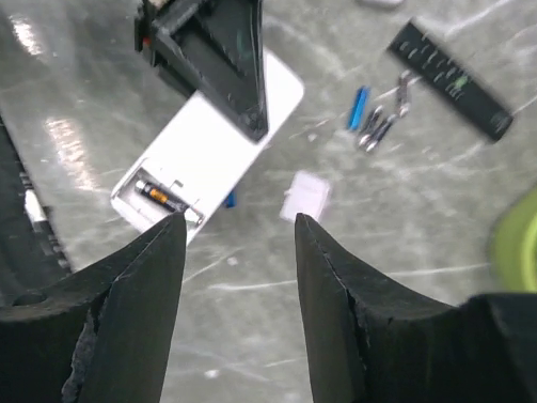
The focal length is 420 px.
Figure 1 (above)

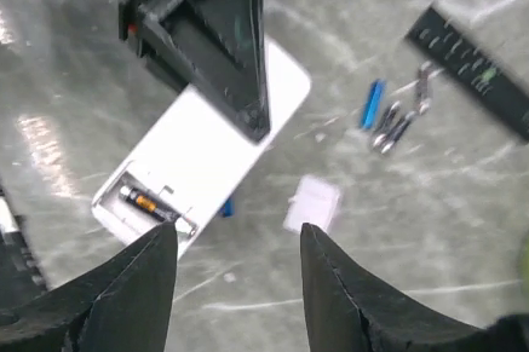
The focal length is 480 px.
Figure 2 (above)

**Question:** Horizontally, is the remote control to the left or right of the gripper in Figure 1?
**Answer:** right

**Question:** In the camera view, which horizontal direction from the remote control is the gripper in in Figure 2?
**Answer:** left

